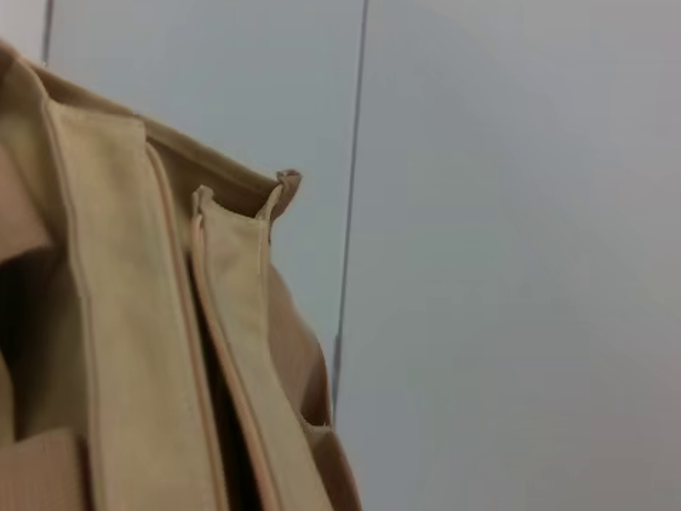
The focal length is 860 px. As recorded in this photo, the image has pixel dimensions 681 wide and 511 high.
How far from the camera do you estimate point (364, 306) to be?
23.71 inches

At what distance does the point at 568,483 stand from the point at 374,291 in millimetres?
180

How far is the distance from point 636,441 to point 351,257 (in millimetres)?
227

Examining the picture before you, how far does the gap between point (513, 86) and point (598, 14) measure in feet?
0.212

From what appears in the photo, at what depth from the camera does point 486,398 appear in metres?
0.540

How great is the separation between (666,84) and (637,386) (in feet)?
0.562

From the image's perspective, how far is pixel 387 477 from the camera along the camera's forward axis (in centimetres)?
57.5

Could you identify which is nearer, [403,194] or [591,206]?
[591,206]

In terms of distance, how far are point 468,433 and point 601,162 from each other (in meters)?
0.184

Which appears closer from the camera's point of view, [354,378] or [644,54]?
[644,54]

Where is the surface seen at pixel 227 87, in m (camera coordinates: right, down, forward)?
(-0.092, -0.138, 0.712)

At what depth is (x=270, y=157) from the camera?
673 millimetres

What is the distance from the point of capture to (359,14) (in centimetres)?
64.2

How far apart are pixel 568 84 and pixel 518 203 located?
7.7 centimetres

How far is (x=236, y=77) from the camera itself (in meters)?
0.706

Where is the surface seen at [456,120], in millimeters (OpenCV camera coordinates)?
(77, -90, 580)

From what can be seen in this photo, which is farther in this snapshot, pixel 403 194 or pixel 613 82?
pixel 403 194

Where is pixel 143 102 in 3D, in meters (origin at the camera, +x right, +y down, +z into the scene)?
(-0.175, -0.137, 0.773)

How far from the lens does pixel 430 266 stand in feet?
1.891

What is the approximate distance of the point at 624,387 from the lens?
1.611 ft

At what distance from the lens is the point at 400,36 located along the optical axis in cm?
61.7
